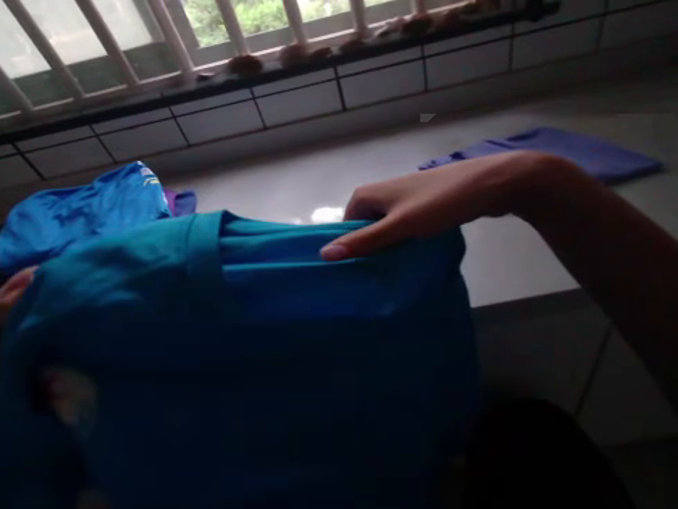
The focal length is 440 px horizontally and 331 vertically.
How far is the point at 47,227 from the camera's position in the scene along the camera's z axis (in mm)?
481

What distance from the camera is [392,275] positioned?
248 millimetres

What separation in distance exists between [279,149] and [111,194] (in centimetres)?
35.3

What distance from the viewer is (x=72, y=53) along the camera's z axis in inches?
24.88

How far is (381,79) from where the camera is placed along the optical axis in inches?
29.05

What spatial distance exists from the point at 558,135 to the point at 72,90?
0.768m

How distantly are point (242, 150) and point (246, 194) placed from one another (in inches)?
6.35

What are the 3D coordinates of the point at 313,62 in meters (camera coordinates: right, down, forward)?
(-0.039, -0.421, 0.685)

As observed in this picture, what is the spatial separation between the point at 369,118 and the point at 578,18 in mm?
375

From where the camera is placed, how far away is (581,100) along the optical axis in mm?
768

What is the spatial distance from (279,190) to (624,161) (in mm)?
449

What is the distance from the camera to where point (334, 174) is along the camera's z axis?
717mm

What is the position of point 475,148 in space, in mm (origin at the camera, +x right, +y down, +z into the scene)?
(197, -207, 658)

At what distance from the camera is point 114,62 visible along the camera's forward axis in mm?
619

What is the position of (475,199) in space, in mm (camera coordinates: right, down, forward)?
(69, -38, 236)

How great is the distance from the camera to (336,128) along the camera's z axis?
0.790 meters

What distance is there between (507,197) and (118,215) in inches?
17.56

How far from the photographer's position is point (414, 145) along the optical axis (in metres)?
0.766
